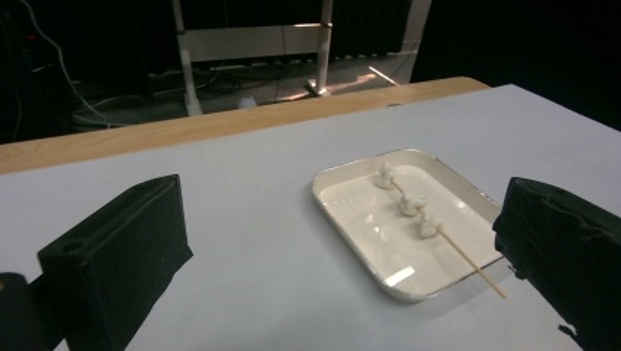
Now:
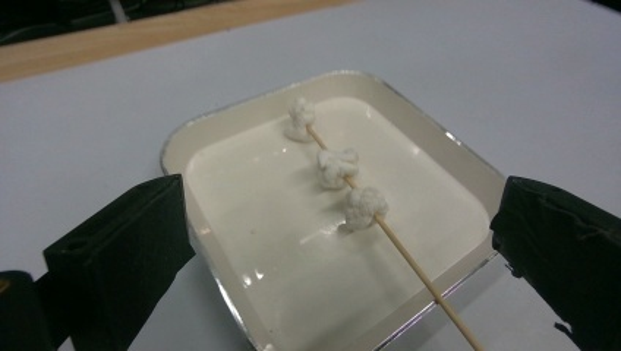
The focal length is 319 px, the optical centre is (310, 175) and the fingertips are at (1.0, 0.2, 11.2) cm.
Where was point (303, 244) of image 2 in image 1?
[395, 243]
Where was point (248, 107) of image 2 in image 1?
[354, 165]
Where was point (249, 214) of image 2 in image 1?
[361, 225]
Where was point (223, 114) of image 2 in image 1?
[342, 167]
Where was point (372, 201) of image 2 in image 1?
[437, 219]
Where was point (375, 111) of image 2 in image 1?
[430, 175]
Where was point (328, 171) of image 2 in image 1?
[409, 203]
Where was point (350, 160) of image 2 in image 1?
[422, 197]
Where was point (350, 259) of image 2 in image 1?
[423, 253]
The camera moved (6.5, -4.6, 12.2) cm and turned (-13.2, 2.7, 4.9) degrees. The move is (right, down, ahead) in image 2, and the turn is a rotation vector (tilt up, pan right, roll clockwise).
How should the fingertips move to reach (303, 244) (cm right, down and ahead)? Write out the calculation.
Same point in image 1: (395, 243)
Lens distortion: small
Without the rotation = (395, 243) rotated by (13.2, -2.7, -4.9) degrees = (380, 162)
Shift in y = 162 - 244 = -82 px
Pixels from centre = 162 - 175 = -13 px
Depth = (focal length * move down - pixels from centre * move ahead) / shift = (319 * (-4.6) - (-13) * 12.2) / (-82) = (-1467.4 - (-158.6)) / (-82) = -1308.8 / (-82) = 16.0 cm
Right of the camera = (x - centre x) * depth / focal length = (303 - 310) * 16.0 / 319 = -0.4 cm
Down from the camera = (y - centre y) * depth / focal length = (244 - 175) * 16.0 / 319 = 3.5 cm
Offset = (right, down, depth) - fingertips = (-0.4, 3.5, 16.0) - (1.0, 0.2, 11.2) = (-1.4, 3.3, 4.8) cm
Would closing now pinch that exact spot? no
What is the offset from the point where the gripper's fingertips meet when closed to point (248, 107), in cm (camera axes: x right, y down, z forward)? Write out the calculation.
Same point in image 1: (354, 165)
Lens distortion: small
Without the rotation = (354, 165) rotated by (13.2, -2.7, -4.9) degrees = (336, 87)
Shift in x = 336 - 248 = 88 px
Pixels from centre = 336 - 310 = 26 px
Depth = (focal length * move right - pixels from centre * move ahead) / shift = (319 * 6.5 - 26 * 12.2) / 88 = (2073.5 - 317.2) / 88 = 1756.3 / 88 = 20.0 cm
Right of the camera = (x - centre x) * depth / focal length = (248 - 310) * 20.0 / 319 = -3.9 cm
Down from the camera = (y - centre y) * depth / focal length = (107 - 175) * 20.0 / 319 = -4.3 cm
Offset = (right, down, depth) - fingertips = (-3.9, -4.3, 20.0) - (1.0, 0.2, 11.2) = (-4.9, -4.5, 8.8) cm
Would closing now pinch that exact spot? no
